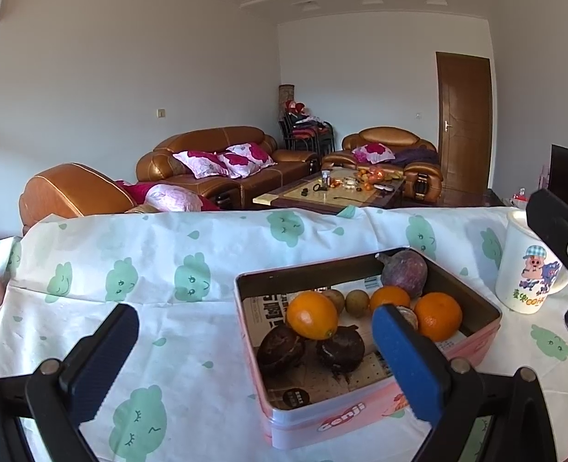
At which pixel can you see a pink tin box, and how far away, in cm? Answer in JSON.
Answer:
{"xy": [359, 418], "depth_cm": 14.1}

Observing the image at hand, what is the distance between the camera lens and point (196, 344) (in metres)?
0.226

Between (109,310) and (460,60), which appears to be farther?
(460,60)

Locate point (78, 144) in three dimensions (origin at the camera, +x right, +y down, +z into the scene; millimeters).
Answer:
(-1703, -732, 1824)

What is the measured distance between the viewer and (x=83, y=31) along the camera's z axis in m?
1.505

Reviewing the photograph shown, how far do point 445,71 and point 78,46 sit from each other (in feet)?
14.989

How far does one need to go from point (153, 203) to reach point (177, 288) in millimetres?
1116

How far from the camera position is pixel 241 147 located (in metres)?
3.047

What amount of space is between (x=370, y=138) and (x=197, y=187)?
2739 millimetres

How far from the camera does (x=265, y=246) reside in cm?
32.1

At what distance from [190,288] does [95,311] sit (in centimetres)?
11.4

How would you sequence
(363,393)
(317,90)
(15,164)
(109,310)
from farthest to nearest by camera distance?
(317,90), (15,164), (109,310), (363,393)

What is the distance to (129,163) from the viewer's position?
2326mm

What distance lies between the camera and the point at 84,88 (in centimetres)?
172.2

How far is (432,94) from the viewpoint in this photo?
3.422m

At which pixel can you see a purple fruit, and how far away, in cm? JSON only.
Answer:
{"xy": [405, 273], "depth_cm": 25.7}

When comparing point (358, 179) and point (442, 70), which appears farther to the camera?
point (442, 70)

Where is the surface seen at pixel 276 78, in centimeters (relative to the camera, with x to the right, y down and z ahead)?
(-6.8, -254.1, 421.0)

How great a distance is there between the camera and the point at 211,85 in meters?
3.042
